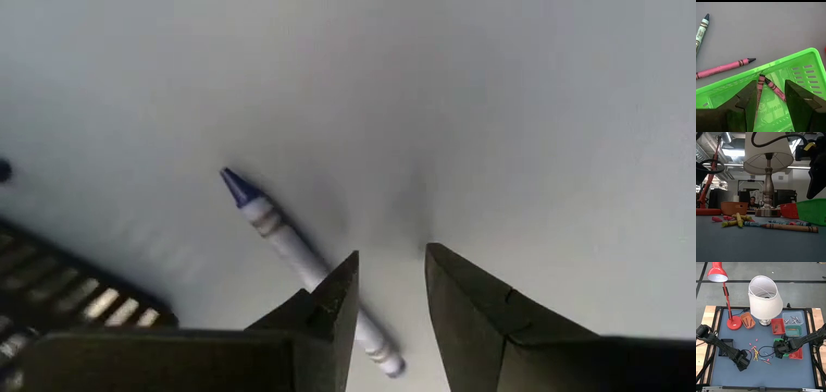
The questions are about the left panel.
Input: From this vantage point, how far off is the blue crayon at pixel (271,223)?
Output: ~11.1 cm.
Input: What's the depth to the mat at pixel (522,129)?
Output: ~9.6 cm.
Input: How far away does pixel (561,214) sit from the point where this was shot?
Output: ~10.7 cm.
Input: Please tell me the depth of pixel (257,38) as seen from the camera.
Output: ~8.9 cm.
